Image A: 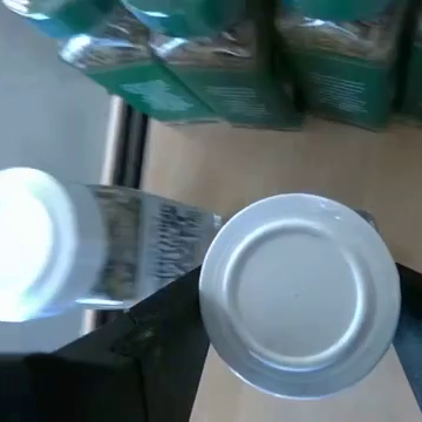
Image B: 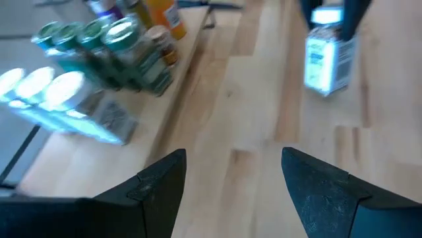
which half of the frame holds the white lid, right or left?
Left.

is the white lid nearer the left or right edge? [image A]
Right.

